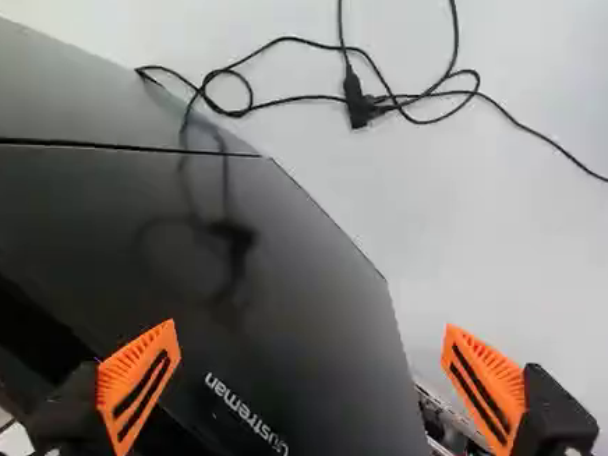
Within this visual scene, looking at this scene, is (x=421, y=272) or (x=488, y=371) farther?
(x=421, y=272)

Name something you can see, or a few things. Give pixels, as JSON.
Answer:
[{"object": "looped black cable", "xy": [361, 108]}]

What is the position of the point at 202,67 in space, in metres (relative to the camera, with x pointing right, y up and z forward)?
(-0.260, 0.409, 0.904)

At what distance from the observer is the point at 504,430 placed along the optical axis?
0.380 feet

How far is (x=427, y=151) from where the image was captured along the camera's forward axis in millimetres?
863

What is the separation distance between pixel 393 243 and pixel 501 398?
0.811 m

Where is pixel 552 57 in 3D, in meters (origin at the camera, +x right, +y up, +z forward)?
(0.574, 0.391, 0.789)

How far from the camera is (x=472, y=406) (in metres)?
0.140

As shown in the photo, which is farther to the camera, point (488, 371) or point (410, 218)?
point (410, 218)

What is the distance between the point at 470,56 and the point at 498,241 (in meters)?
0.460

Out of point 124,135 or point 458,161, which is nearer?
point 124,135

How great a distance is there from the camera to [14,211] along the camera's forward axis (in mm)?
186

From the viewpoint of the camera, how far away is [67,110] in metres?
0.345

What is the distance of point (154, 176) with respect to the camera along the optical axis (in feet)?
1.127

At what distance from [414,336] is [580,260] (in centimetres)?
47.6

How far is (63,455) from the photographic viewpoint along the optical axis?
0.317 ft

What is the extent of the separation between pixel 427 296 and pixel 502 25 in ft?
2.217

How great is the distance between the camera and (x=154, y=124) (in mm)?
506
